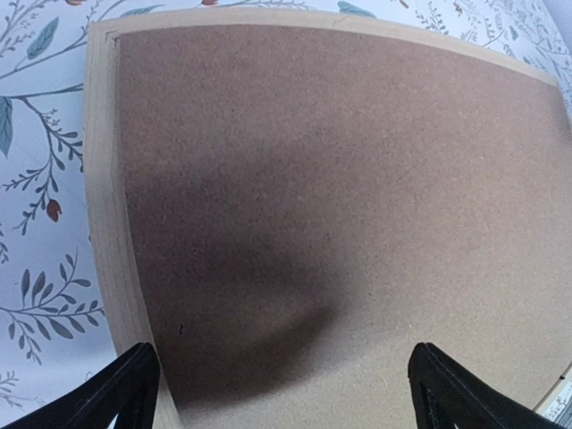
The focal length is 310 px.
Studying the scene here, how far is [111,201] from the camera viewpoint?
0.120 metres

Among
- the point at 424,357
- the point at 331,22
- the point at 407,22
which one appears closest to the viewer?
the point at 424,357

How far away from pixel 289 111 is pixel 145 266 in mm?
96

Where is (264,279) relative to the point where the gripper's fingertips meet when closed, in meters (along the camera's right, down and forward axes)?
(-0.008, -0.023, 0.033)

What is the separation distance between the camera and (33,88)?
0.378ft

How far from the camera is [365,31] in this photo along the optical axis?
0.526 feet

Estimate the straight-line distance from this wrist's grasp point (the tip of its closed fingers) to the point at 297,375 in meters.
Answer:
0.038

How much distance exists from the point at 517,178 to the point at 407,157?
0.372ft

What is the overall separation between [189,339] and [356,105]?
0.445ft

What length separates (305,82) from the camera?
0.143m

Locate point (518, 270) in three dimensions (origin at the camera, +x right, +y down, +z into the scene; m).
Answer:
(0.171, 0.043, 0.173)

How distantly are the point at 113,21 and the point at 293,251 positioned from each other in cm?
15.8

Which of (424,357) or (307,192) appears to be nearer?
(424,357)

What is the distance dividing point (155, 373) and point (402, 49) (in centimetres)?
21.0

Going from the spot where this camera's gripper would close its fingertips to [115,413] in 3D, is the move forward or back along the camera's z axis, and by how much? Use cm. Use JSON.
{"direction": "back", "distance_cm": 3.0}

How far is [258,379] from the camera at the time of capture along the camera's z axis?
0.120 meters

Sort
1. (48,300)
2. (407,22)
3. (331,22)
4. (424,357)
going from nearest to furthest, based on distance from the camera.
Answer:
1. (424,357)
2. (48,300)
3. (331,22)
4. (407,22)

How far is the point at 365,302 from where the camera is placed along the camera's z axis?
5.29 inches

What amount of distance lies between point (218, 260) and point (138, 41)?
119 mm

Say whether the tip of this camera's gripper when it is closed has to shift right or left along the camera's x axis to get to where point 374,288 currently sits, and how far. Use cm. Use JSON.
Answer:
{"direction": "right", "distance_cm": 4.2}

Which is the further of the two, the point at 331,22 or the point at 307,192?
the point at 331,22

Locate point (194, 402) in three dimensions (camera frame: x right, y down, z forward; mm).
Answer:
(-39, 85, 112)

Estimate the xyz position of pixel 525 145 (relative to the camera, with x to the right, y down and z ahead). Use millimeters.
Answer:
(196, -53, 188)

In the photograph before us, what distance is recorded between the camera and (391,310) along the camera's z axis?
0.450 feet

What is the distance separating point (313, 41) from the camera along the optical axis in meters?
0.150

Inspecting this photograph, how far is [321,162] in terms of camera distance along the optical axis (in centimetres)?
13.9

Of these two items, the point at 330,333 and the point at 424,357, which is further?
the point at 330,333
